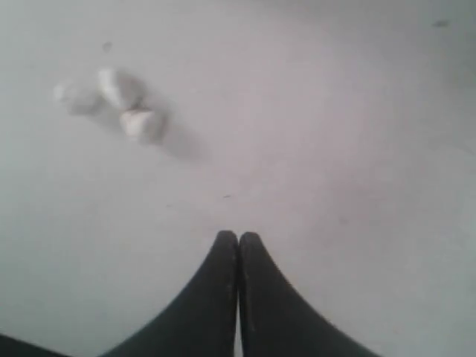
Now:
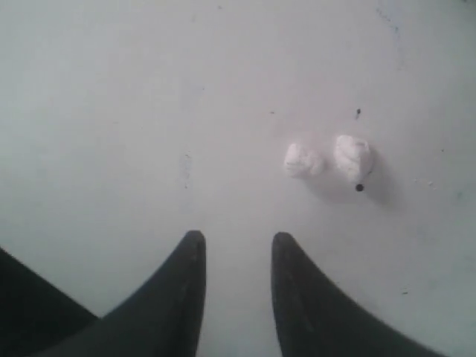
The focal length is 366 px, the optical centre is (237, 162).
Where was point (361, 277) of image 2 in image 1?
[172, 196]
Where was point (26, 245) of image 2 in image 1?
out of view
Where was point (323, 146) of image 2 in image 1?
[89, 83]
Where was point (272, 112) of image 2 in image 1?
[32, 65]
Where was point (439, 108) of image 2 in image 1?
[169, 25]
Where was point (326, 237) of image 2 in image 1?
[126, 168]
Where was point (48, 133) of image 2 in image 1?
out of view
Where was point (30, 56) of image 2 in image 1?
out of view
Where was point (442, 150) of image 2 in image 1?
[187, 60]
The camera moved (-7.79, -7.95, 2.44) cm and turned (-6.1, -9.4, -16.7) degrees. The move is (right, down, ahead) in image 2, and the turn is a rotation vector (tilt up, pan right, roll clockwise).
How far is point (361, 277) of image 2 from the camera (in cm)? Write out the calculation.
Same point in image 1: (172, 196)
Lens distortion: small
Corrected for the turn = (172, 196) rotated by (6.1, 9.4, 16.7) degrees = (231, 146)
Shift in y = 146 - 277 = -131 px
Pixels from centre = 146 - 162 = -16 px
Depth = (focal length * move down - pixels from centre * move ahead) / shift = (366 * (-7.95) - (-16) * 2.44) / (-131) = (-2909.7 - (-39.04)) / (-131) = -2870.66 / (-131) = 21.9 cm
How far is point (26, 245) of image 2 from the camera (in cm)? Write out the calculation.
Same point in image 1: out of view, so can't triangulate
Depth: about 24.9 cm
